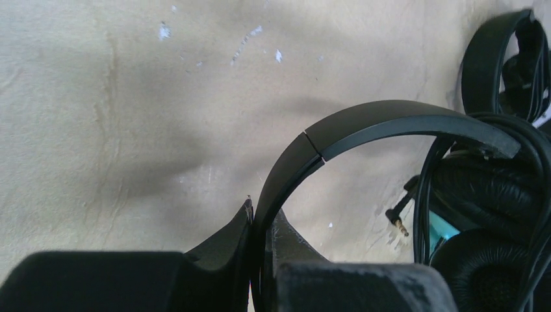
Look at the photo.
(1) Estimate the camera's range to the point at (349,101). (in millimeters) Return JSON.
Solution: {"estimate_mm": 234}
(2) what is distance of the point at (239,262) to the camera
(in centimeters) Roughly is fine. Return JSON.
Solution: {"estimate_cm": 7}
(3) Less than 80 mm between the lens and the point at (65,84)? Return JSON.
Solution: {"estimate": false}
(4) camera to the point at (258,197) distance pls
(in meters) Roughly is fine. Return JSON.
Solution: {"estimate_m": 0.20}
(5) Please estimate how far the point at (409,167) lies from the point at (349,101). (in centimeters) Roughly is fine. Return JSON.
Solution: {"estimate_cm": 15}
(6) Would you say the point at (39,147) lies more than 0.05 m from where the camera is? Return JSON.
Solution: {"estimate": true}
